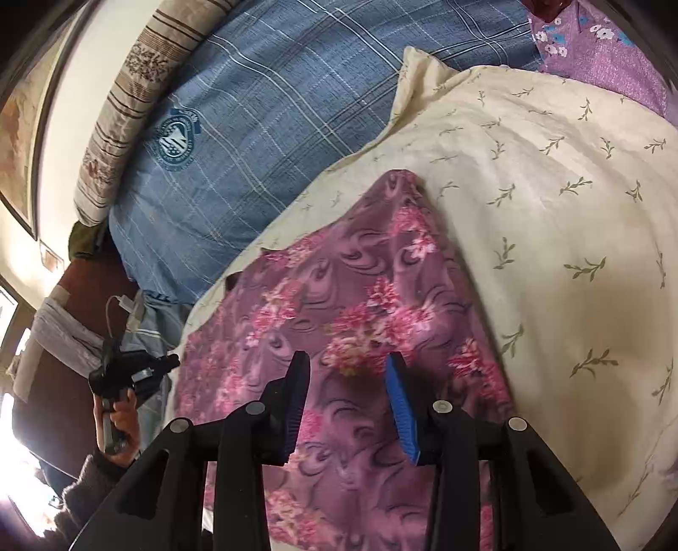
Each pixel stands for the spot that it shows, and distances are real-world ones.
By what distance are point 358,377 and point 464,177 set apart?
161 mm

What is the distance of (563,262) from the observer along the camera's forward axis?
98 mm

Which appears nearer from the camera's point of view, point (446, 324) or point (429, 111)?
point (446, 324)

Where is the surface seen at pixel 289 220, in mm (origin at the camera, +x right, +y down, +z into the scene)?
(-79, -103, 366)

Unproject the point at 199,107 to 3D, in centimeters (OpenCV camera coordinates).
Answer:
(-27.5, -34.9, 34.9)

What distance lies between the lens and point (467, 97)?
21.4cm

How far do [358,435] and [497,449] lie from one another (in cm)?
7.1

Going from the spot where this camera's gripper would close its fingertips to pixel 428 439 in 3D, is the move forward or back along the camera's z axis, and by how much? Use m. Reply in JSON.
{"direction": "back", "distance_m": 0.062}

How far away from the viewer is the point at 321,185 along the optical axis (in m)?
0.364

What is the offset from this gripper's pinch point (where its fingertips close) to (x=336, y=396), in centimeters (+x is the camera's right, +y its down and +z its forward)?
(-0.5, 2.1, 0.5)

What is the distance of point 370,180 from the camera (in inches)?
11.16

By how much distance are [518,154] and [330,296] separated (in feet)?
0.583

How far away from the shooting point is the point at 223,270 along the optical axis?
0.553 m

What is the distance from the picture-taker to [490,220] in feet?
0.457

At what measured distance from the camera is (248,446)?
0.061 m

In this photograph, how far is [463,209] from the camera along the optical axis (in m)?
0.157

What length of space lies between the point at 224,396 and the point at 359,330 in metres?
0.154

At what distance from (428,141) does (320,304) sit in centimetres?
20.2

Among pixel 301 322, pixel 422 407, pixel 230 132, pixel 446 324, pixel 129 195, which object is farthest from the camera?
pixel 129 195

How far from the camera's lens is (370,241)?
0.568 feet

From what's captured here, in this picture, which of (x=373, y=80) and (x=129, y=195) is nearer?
(x=373, y=80)

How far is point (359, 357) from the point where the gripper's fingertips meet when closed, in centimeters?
1.3

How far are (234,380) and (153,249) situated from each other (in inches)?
22.80

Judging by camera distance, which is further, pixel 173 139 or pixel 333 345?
pixel 173 139

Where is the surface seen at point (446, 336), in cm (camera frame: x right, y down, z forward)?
(4.8, 2.1, 11.4)

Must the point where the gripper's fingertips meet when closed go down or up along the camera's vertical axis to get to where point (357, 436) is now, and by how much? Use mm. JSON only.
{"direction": "down", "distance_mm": 36}

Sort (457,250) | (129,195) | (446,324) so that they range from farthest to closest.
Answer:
(129,195), (457,250), (446,324)
